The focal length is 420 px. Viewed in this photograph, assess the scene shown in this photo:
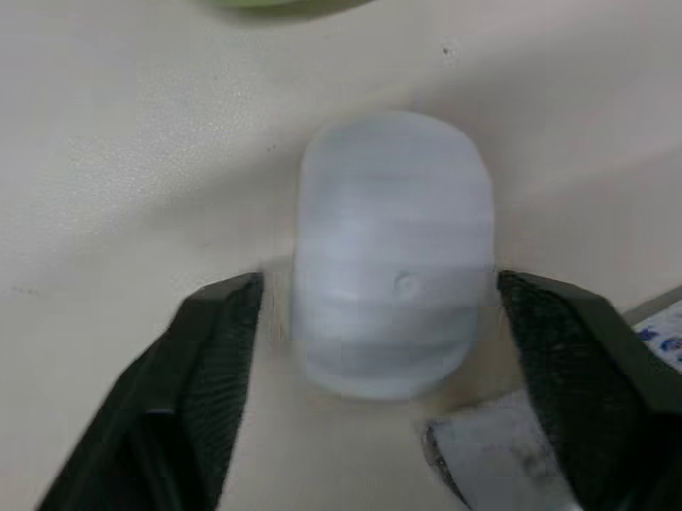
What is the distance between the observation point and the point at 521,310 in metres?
0.088

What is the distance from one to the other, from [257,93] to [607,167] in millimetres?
90

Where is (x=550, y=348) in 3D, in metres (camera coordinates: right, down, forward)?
(0.039, 0.017, 0.077)

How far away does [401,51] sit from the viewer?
0.330ft

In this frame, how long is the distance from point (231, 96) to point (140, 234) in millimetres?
41

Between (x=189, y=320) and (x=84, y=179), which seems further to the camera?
(x=84, y=179)

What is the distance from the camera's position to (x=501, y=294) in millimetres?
99

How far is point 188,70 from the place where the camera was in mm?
99

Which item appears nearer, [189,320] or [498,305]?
[189,320]

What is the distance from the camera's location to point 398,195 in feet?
0.276

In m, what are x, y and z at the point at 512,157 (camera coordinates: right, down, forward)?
(0.042, -0.025, 0.103)

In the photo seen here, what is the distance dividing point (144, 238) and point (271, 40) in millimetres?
57

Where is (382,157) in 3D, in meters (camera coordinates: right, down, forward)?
(0.008, -0.021, 0.086)

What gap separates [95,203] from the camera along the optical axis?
0.101 meters

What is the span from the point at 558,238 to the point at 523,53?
47 millimetres

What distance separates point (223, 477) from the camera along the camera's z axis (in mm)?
73

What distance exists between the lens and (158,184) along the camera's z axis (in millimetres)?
101

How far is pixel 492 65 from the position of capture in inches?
4.02

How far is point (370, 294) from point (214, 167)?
0.050 meters
